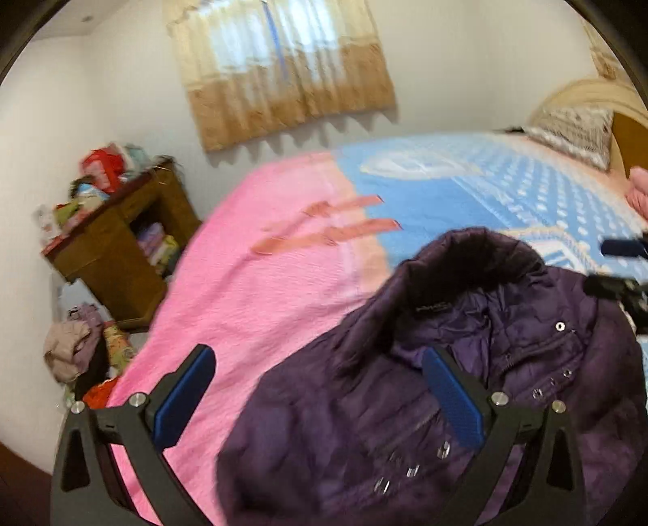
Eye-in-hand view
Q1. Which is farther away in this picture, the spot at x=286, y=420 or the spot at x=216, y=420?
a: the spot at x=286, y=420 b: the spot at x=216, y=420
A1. b: the spot at x=216, y=420

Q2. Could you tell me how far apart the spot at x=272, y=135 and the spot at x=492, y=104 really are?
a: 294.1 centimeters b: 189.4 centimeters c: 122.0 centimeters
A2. b: 189.4 centimeters

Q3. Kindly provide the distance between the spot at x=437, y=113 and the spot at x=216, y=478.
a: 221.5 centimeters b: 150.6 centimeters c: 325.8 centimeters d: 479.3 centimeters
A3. a: 221.5 centimeters

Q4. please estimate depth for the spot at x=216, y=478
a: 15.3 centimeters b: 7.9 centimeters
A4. a: 15.3 centimeters

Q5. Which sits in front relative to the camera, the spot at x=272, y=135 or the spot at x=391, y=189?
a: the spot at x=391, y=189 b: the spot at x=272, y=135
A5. a: the spot at x=391, y=189

